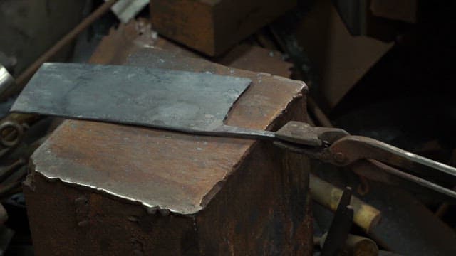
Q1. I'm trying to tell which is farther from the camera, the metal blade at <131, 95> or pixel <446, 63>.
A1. Pixel <446, 63>

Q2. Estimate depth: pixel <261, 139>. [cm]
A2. About 83.7 cm

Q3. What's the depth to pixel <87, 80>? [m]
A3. About 0.919 m

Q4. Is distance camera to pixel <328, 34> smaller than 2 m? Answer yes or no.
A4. Yes

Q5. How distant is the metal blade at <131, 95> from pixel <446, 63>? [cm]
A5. About 47.9 cm

